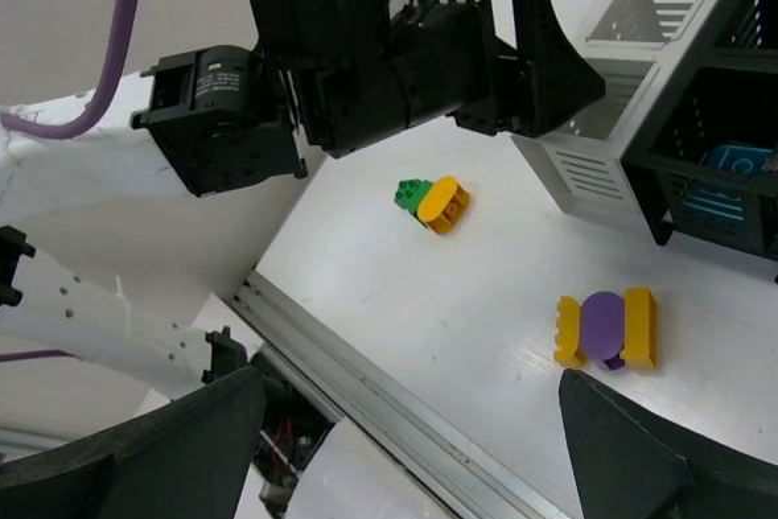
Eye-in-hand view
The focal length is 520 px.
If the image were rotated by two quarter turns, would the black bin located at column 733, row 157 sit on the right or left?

Left

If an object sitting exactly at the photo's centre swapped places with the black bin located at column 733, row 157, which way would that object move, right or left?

Right

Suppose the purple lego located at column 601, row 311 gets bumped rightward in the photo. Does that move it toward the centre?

No

